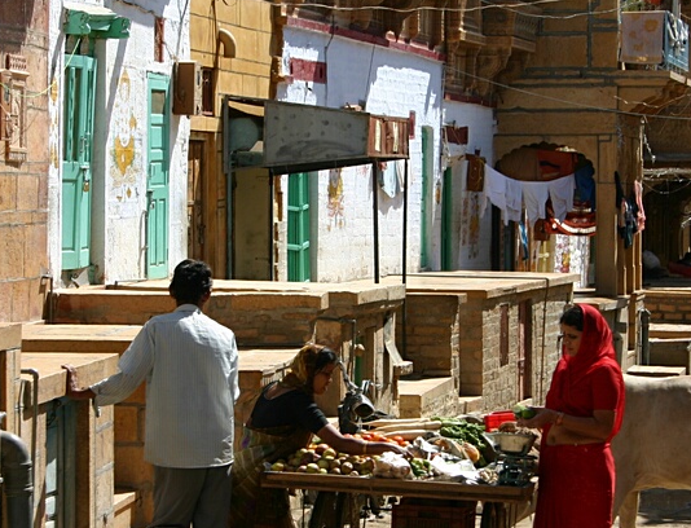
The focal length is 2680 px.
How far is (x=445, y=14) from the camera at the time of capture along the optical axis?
138 ft

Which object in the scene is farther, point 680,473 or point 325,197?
point 325,197

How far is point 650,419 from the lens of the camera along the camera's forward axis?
17503mm

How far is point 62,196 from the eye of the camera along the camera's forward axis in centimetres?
2231

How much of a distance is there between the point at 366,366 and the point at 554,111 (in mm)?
22957

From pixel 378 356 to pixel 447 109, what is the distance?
18402 millimetres

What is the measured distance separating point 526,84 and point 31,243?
88.3 feet

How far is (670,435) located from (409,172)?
22.3 m

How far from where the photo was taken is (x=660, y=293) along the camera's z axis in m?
55.2

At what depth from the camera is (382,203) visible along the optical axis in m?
37.8

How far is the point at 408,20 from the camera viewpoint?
128 ft

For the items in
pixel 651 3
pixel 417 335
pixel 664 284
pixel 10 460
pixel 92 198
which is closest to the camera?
pixel 10 460

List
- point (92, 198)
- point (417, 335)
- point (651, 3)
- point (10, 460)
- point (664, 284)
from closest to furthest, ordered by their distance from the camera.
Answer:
1. point (10, 460)
2. point (92, 198)
3. point (417, 335)
4. point (651, 3)
5. point (664, 284)

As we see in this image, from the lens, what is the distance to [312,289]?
22023 mm

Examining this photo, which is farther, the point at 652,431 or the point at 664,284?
the point at 664,284

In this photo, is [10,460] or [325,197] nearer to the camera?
[10,460]

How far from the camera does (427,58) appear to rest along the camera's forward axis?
135 ft

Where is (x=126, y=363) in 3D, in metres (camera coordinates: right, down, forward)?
(-1.04, 0.47, 12.71)

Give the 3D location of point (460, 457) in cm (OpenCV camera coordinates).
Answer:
(58, 97, 1347)

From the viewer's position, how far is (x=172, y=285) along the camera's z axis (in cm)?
1300

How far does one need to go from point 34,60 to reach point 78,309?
6.89 feet

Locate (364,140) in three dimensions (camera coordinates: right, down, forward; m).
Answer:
(0.19, -1.23, 26.68)

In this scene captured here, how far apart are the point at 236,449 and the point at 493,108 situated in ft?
95.6
